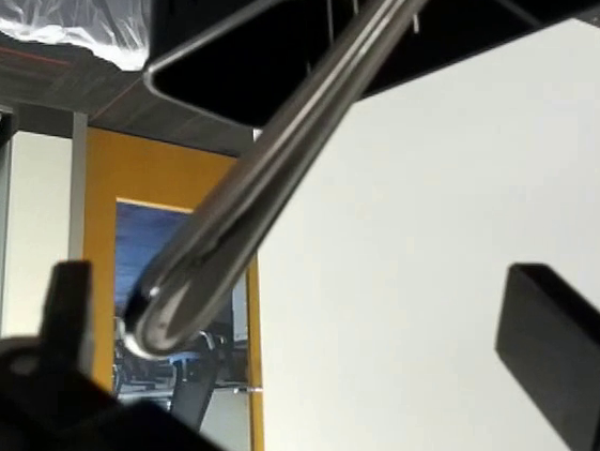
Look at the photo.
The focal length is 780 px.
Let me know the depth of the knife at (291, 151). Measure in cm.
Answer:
16.3 cm
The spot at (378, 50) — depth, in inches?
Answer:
6.6 in
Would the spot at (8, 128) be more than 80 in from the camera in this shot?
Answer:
yep
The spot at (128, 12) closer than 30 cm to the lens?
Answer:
nope
